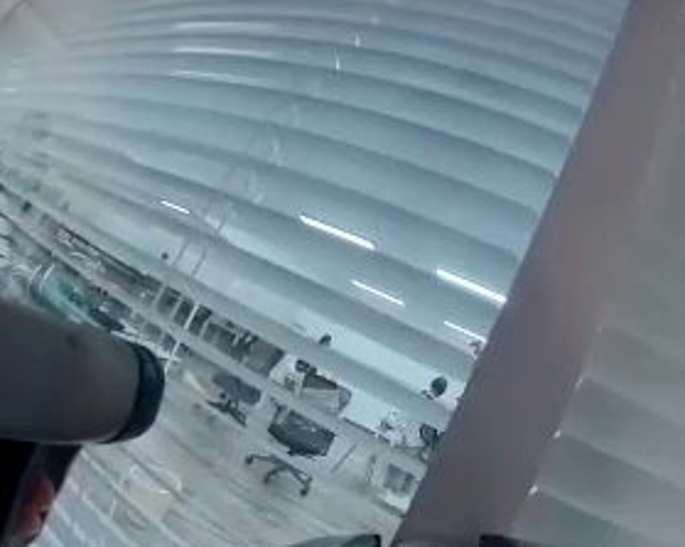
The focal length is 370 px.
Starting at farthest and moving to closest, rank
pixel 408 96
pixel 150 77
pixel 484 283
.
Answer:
pixel 150 77 > pixel 408 96 > pixel 484 283

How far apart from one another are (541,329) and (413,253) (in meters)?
0.080

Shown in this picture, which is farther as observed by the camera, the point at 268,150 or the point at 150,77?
the point at 150,77

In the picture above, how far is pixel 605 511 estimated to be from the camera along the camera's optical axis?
0.327ft

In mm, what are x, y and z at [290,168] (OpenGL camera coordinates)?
(-28, 57, -206)

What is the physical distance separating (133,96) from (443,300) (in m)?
0.288

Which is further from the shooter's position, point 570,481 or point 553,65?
point 553,65

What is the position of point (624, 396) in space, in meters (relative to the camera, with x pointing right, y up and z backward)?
(0.110, -0.045, -0.112)

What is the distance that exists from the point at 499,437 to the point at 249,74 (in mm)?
260

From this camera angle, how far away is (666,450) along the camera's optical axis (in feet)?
0.326

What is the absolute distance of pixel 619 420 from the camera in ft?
0.360

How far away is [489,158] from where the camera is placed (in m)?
0.173

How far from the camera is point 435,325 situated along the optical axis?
0.506 ft

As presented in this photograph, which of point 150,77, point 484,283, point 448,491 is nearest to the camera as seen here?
point 448,491

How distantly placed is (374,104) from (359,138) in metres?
0.025

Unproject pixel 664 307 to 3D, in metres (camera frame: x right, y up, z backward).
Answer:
(0.132, -0.008, -0.118)

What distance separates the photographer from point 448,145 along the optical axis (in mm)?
183

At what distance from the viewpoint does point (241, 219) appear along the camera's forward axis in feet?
0.671

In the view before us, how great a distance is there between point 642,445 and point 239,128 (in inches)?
10.50

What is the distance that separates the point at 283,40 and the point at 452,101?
0.437 ft

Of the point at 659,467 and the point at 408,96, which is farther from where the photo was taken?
the point at 408,96

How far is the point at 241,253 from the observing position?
19.7cm

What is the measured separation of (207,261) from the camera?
202 mm
